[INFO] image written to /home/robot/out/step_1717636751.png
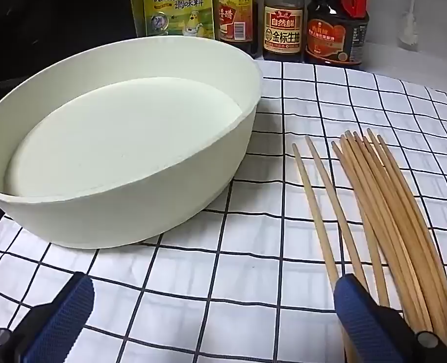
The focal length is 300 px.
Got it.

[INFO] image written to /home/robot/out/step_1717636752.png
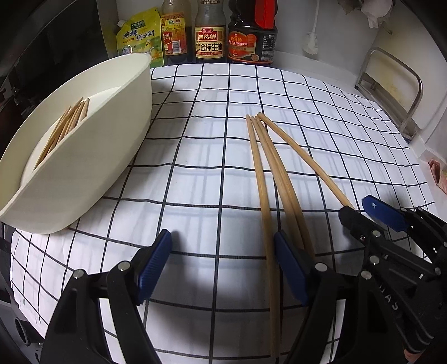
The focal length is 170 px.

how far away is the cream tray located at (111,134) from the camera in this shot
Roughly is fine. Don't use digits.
one hundred five millimetres
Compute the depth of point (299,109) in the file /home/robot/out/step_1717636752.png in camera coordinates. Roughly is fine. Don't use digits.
two hundred seventeen millimetres
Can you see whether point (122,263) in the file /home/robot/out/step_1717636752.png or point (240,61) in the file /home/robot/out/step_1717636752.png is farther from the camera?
point (240,61) in the file /home/robot/out/step_1717636752.png
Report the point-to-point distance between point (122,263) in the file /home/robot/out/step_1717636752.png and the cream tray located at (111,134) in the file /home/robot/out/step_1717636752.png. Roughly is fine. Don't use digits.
ninety-one millimetres
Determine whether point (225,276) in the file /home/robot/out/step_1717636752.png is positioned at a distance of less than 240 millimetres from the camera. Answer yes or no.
yes
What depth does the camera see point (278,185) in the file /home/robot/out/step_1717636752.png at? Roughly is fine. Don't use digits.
one hundred forty-five millimetres
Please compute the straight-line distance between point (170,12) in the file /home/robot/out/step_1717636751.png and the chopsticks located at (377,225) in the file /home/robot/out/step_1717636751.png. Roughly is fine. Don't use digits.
four hundred seventy-two millimetres
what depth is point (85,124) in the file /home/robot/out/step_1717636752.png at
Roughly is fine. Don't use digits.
seventy-four millimetres
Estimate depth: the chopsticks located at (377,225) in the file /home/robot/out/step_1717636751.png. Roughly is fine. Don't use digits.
two hundred twenty-six millimetres
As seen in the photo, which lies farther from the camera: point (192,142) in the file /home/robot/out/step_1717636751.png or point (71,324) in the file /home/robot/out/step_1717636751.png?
point (192,142) in the file /home/robot/out/step_1717636751.png
